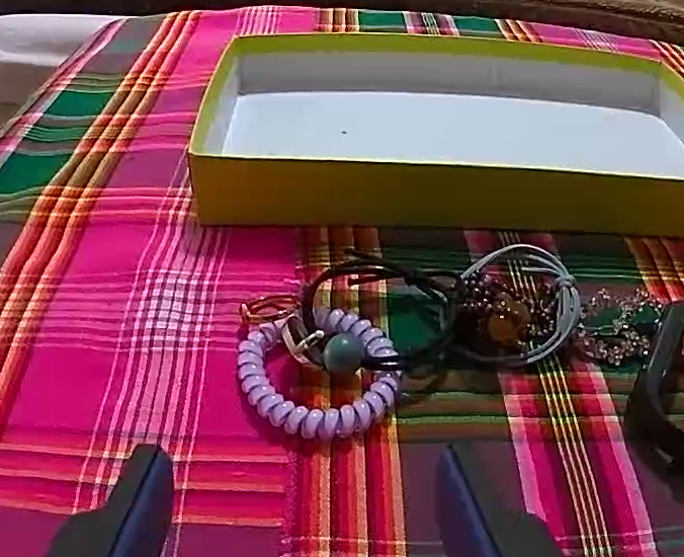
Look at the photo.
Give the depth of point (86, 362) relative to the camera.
20.1 centimetres
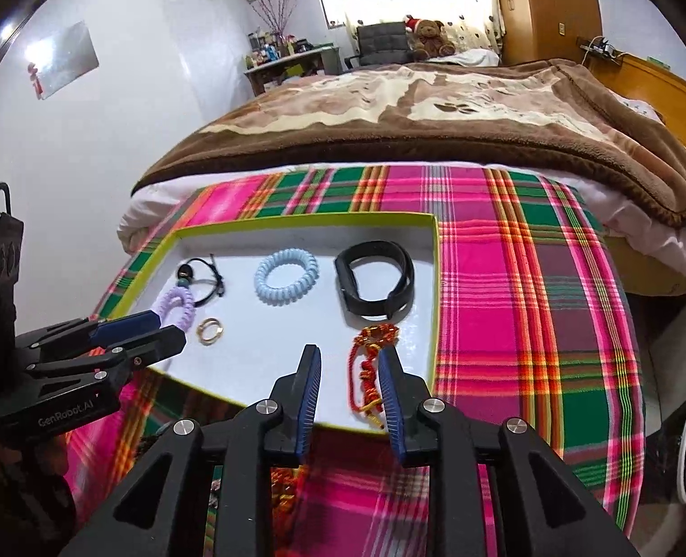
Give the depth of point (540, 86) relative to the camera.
81.0 centimetres
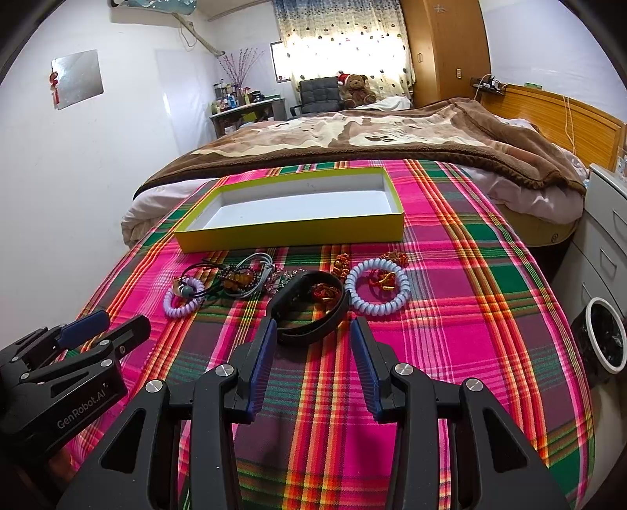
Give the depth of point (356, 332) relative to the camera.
10.6 centimetres
